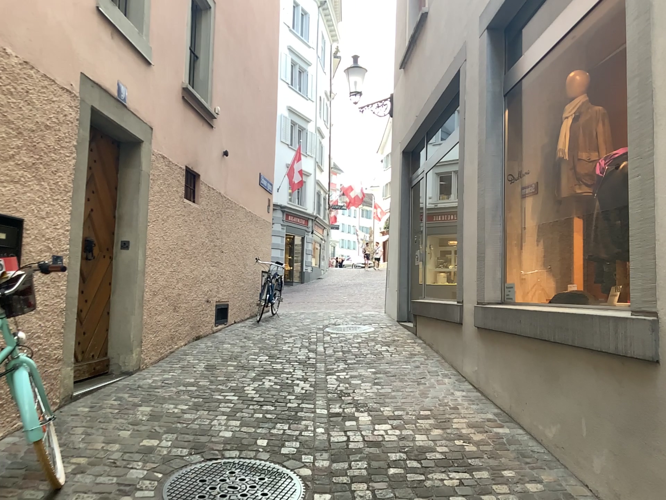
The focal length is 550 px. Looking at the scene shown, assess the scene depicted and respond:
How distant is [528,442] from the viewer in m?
3.34

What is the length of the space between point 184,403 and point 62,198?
5.52ft

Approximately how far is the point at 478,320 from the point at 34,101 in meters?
3.55

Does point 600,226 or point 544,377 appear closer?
point 544,377

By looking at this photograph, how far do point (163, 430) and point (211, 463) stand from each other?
2.04 feet

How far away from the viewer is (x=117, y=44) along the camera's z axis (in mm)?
4785

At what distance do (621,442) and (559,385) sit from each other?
0.61 meters

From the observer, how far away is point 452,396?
4359mm

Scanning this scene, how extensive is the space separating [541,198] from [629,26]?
221 centimetres

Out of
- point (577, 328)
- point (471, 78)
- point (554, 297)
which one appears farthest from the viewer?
point (471, 78)

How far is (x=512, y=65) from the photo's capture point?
15.0 ft

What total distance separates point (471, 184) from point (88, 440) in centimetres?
343

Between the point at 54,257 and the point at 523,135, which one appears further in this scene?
the point at 523,135

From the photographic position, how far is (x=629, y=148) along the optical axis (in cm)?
245

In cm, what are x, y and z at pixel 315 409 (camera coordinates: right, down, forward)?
(-9, 116, 408)

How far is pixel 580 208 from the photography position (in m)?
4.08

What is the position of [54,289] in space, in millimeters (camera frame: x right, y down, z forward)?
(-1849, 263, 3758)

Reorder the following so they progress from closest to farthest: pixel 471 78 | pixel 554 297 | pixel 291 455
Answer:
pixel 291 455
pixel 554 297
pixel 471 78

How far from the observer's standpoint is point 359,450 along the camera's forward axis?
327 centimetres

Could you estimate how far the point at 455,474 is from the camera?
2938 millimetres

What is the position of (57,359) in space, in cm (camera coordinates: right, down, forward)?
(-184, 74, 377)

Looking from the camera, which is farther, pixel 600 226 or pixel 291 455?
pixel 600 226

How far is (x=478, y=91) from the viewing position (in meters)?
4.68
